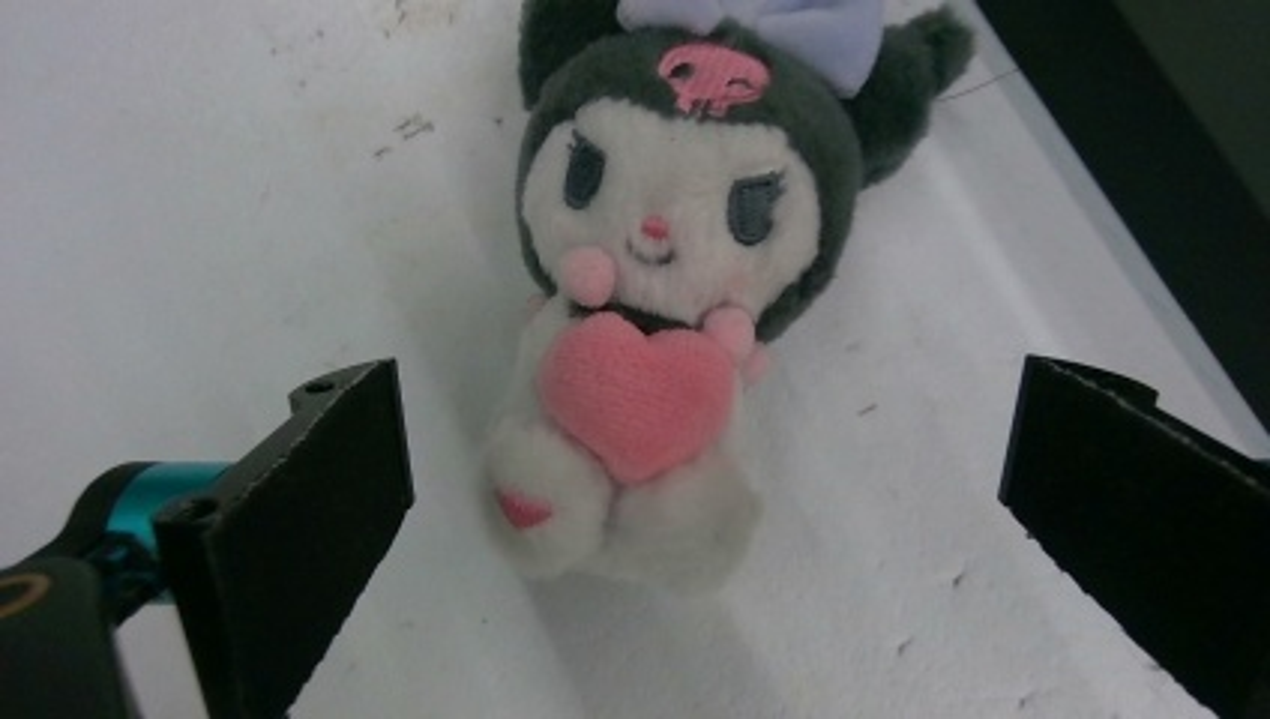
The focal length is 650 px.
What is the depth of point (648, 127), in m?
0.104
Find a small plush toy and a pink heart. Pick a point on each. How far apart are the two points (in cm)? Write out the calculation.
Small plush toy: pixel (726, 112), depth ~ 10.3 cm
Pink heart: pixel (633, 387), depth ~ 9.6 cm
Offset across the image ~ 4.6 cm
Depth offset = 10.3 - 9.6 = 0.7 cm
Straight-line distance = sqrt(offset across the image**2 + depth offset**2) = sqrt(4.6**2 + 0.7**2) = 4.7 cm
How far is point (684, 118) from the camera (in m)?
0.103
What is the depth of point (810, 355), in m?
0.152
